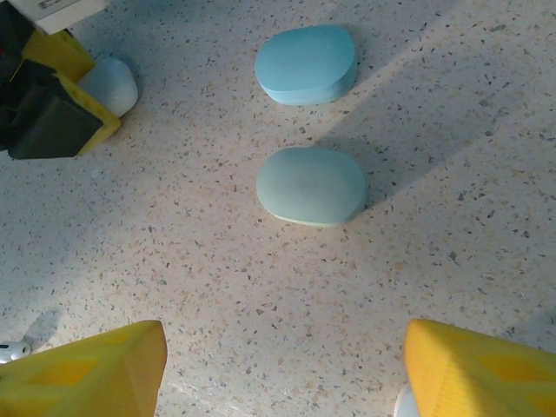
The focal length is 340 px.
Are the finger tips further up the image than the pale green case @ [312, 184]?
No.

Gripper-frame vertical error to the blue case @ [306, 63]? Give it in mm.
The gripper should go 63 millimetres up.

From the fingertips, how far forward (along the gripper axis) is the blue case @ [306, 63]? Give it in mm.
I'd say 140 millimetres.

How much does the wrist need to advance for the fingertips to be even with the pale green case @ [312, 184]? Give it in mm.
Roughly 96 millimetres.

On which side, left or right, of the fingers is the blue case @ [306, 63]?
right

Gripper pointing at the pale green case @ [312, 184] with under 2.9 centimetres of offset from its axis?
Yes

